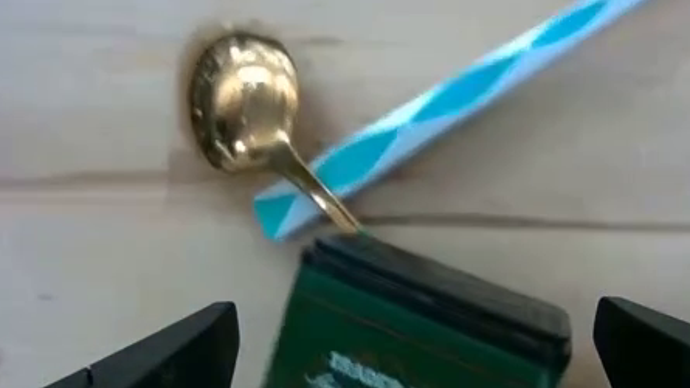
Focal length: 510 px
Should an alarm that triggers when the gold spoon at pixel [248, 98] is left of the gripper in the camera view stay silent? Answer: No
If the image were mistakenly rotated 180 degrees, which side of centre would the striped blue plastic handle at pixel [492, 67] land on, right or left? Answer: Left
If this photo were rotated 180 degrees, would the gold spoon at pixel [248, 98] end up to the left or right of the striped blue plastic handle at pixel [492, 67]? Answer: Right
